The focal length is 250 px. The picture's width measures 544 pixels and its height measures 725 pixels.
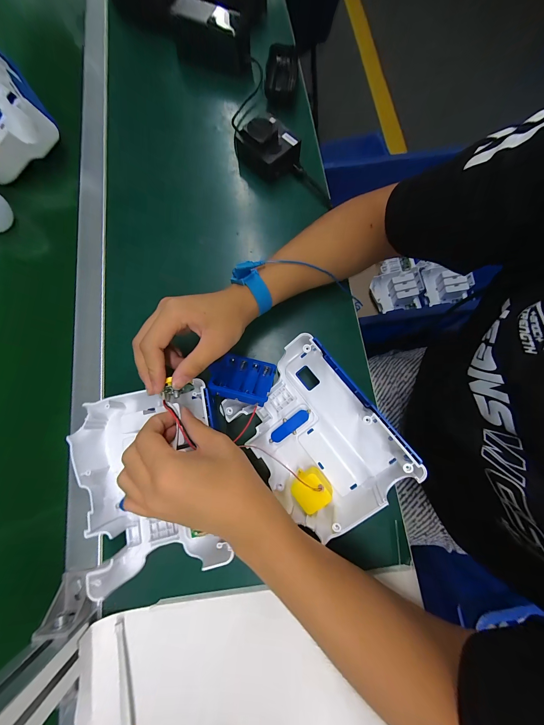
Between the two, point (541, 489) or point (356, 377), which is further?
point (356, 377)

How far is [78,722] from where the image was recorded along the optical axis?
241mm

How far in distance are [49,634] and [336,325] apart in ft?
1.477

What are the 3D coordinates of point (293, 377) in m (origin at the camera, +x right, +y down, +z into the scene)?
(0.026, 0.018, 0.316)

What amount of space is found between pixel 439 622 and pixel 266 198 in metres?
0.552

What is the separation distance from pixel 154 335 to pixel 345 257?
0.824ft

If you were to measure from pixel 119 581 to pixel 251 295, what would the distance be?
320 millimetres

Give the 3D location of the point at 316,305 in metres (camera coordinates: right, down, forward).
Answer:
(0.064, -0.081, 0.359)

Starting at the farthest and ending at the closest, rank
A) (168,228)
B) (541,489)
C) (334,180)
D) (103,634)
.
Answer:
(334,180) > (168,228) > (103,634) > (541,489)

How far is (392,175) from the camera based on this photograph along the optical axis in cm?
64.6

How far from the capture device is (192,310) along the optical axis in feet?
0.800

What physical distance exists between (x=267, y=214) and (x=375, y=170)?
432 mm

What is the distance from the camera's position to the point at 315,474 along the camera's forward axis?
0.917ft

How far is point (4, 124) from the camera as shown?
0.405 m

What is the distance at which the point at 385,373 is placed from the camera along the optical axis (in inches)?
19.84

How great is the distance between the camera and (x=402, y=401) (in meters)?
0.481

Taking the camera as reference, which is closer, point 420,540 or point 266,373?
point 266,373

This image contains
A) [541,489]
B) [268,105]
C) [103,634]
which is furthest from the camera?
[268,105]

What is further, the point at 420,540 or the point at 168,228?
the point at 420,540

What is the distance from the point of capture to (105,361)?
13.15 inches

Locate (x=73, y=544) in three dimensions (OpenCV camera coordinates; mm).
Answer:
(-236, 217, 300)

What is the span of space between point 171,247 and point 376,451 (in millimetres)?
401

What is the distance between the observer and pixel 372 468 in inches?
11.34
